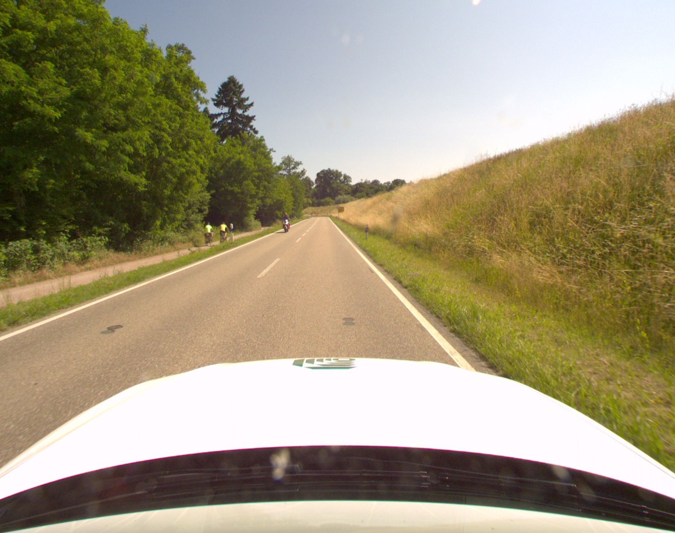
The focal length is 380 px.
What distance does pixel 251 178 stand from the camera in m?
45.7

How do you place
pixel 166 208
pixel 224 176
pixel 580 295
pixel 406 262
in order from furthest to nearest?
pixel 224 176 → pixel 166 208 → pixel 406 262 → pixel 580 295

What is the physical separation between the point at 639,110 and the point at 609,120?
1.74m

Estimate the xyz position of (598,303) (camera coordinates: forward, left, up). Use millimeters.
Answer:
(5174, -3293, -431)

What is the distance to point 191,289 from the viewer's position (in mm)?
7916

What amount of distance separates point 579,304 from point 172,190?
23.7 meters

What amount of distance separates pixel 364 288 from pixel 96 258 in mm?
14100

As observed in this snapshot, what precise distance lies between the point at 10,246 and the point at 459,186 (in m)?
20.2

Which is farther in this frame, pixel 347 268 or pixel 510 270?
pixel 347 268

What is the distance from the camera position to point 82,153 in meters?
13.4

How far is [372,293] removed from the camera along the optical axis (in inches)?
295

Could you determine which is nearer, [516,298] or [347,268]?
[516,298]

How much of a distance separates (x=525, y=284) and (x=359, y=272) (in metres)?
4.14

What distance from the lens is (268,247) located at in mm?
17596

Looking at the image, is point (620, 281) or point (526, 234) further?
point (526, 234)

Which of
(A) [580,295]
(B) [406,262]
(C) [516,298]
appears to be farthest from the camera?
(B) [406,262]

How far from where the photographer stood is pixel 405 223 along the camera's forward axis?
18997mm

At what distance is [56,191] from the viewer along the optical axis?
14.1 metres

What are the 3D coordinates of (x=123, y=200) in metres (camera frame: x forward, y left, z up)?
(22.46, 13.06, 3.96)

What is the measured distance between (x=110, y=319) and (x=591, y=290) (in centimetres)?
686

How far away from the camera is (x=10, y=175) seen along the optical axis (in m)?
12.5

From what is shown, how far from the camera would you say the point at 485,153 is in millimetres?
23796

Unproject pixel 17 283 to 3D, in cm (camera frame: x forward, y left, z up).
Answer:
(1185, 1013, -52)
